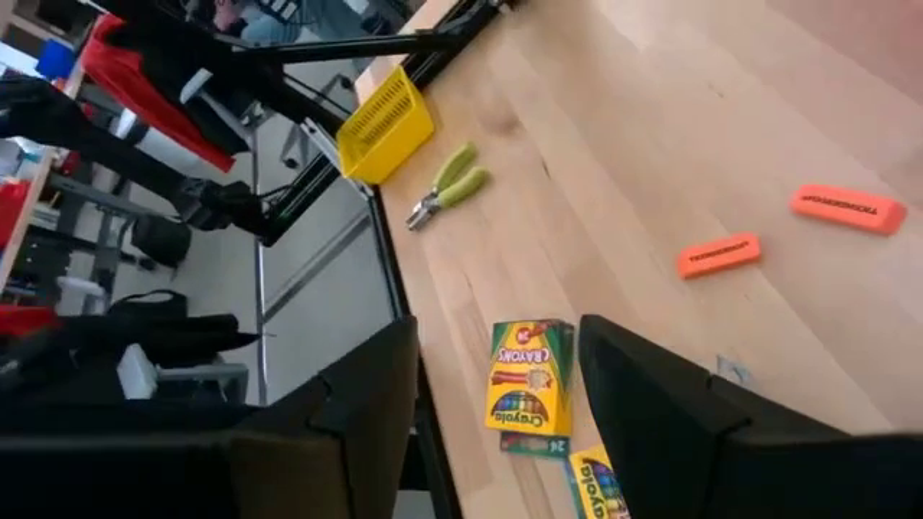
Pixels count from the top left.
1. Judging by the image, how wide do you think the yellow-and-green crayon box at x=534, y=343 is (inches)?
2.9 inches.
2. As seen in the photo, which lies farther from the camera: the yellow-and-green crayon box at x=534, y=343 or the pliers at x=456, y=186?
The pliers.
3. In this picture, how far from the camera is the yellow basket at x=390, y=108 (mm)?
701 millimetres.
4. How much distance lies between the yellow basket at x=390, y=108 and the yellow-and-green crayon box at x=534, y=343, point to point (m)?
0.447 metres.
